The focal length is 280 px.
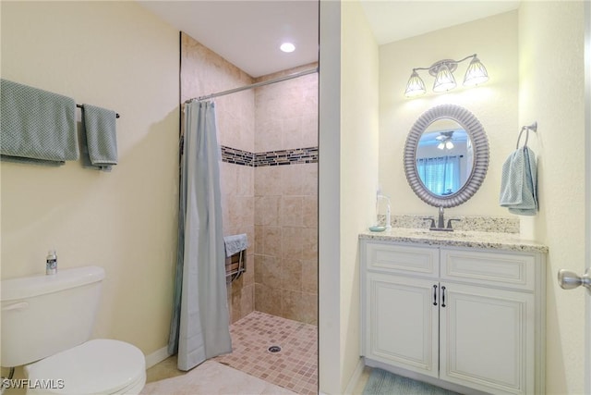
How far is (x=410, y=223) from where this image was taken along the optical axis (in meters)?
2.23

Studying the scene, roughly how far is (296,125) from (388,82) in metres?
0.86

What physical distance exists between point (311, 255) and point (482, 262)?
4.53 feet

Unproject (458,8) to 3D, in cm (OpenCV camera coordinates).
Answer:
(113, -131, 193)

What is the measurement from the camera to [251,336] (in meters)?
2.37

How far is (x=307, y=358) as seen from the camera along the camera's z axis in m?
2.06

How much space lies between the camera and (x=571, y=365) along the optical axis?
109cm

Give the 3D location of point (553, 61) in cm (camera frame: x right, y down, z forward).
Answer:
(119, -62, 128)

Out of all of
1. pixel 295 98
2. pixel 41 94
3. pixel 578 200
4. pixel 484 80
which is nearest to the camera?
pixel 578 200

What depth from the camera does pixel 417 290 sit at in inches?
66.6

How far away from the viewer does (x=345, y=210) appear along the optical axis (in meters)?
1.59

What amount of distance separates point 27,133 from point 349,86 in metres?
1.64

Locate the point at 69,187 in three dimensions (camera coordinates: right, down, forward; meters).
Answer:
(-1.22, -0.05, 1.50)

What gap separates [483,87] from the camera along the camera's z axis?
2.04 meters

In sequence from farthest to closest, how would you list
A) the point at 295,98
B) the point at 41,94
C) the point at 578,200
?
the point at 295,98, the point at 41,94, the point at 578,200

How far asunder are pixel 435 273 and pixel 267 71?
2293 millimetres

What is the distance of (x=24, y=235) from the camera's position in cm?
134

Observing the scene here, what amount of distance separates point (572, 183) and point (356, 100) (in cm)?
115

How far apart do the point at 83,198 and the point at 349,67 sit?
1702 mm

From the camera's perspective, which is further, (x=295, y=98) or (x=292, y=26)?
(x=295, y=98)

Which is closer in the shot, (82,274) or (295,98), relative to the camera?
(82,274)

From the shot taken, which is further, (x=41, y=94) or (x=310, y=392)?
(x=310, y=392)

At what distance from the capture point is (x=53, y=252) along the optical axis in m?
1.38
